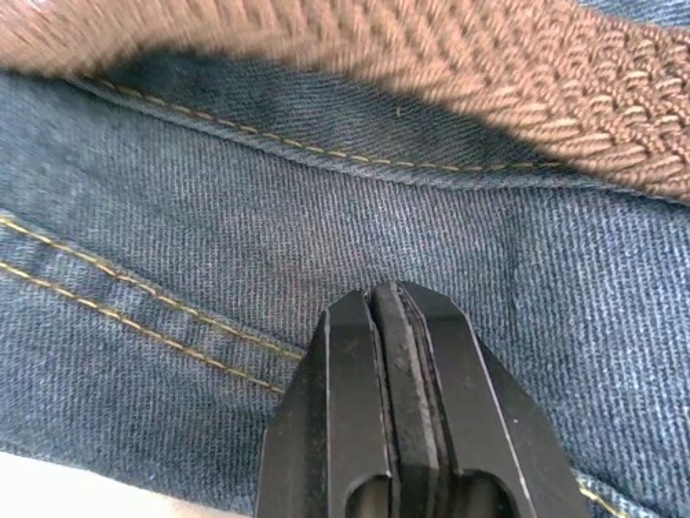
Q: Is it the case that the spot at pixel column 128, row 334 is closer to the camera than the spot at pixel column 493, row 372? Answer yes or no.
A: no
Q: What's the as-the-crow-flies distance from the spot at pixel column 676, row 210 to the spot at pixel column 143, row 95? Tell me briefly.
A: Approximately 10.0 cm.
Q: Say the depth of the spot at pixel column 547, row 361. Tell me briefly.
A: Roughly 8.9 cm.
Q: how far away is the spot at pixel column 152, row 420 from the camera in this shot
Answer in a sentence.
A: The depth is 9.6 cm.
